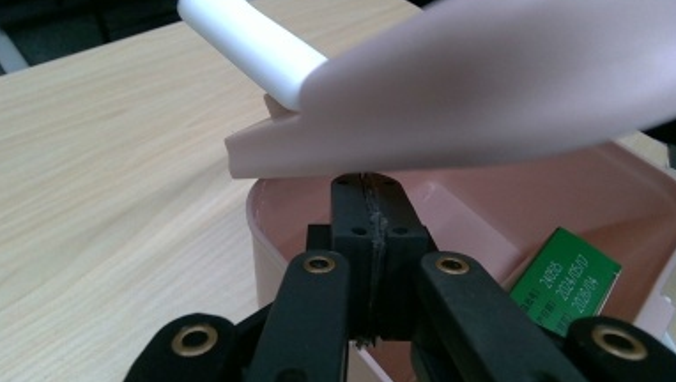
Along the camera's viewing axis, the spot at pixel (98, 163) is 33 centimetres out.
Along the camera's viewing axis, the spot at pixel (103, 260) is 27 centimetres out.
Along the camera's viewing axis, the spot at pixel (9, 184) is 30 centimetres out.
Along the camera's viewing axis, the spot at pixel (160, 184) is 32 centimetres out.
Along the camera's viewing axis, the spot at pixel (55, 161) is 32 centimetres out.
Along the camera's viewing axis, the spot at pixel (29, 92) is 36 centimetres out.
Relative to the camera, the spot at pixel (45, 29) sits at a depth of 139 centimetres.
